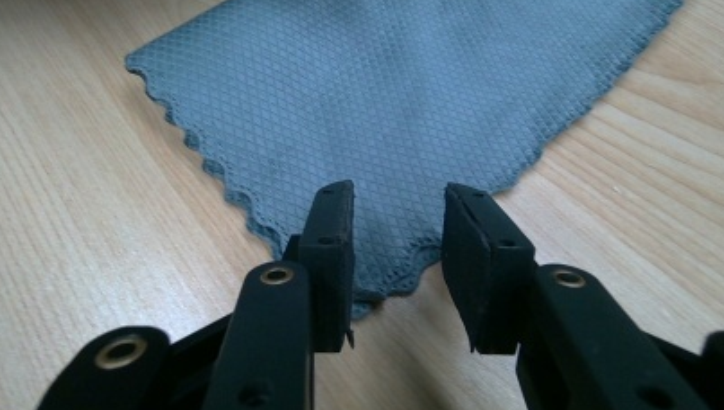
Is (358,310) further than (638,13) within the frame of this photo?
No

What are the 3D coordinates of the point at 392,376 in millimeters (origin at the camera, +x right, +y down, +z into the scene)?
(8, 43, 97)

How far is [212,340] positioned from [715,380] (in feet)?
0.25

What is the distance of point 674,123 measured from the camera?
132 mm

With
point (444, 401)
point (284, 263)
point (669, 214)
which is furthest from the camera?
point (669, 214)

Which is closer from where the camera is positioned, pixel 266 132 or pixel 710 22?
pixel 266 132

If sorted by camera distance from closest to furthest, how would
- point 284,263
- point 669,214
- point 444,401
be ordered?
point 284,263
point 444,401
point 669,214

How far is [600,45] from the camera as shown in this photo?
0.480 feet

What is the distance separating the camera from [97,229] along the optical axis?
0.385ft

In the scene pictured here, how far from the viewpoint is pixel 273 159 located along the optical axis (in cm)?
11.3

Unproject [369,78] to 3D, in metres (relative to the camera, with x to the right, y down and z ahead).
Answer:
(0.003, -0.043, 0.133)

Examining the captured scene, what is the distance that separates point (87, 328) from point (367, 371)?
0.246 ft

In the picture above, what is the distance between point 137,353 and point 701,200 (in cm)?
15.2

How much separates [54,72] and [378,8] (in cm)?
12.5

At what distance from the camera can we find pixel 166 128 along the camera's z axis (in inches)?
5.21

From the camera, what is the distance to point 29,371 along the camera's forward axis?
3.91 inches

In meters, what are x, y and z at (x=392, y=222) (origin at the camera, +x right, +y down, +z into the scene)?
(0.008, 0.004, 0.101)

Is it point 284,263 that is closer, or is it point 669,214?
point 284,263

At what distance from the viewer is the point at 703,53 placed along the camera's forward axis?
5.83 inches

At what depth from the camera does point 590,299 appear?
6.2 centimetres

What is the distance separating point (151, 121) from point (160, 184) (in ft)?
0.09

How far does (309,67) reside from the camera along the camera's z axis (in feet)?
0.44

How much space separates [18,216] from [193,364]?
0.10m
